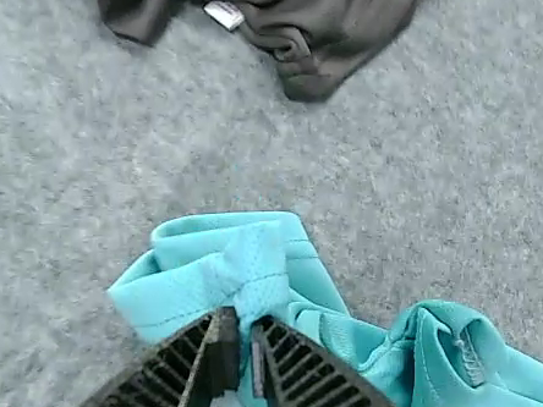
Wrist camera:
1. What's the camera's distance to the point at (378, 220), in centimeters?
25.7 centimeters
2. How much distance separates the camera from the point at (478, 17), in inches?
12.9 inches
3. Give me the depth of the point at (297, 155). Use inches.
10.2 inches
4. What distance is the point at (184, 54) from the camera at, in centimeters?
26.1 centimeters
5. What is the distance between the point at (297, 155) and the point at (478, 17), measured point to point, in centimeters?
15.2 centimeters
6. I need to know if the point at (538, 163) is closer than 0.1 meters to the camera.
No
